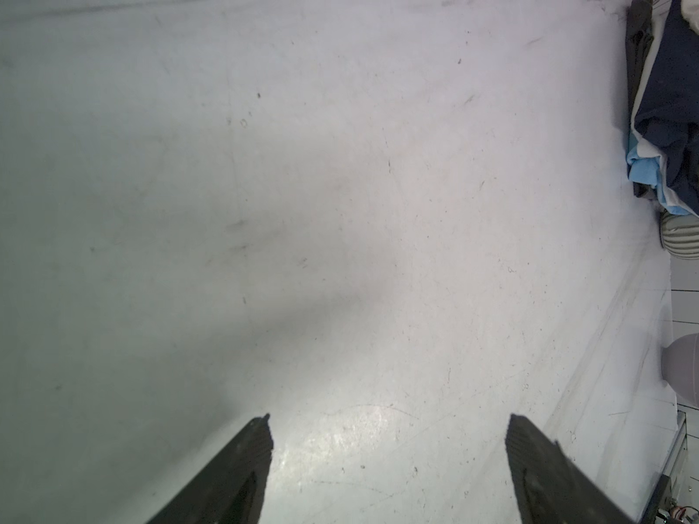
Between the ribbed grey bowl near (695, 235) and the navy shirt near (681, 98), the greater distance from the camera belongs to the ribbed grey bowl.
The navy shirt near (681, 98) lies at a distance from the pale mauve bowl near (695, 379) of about 370 mm.
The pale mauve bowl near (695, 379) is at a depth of 374 mm.
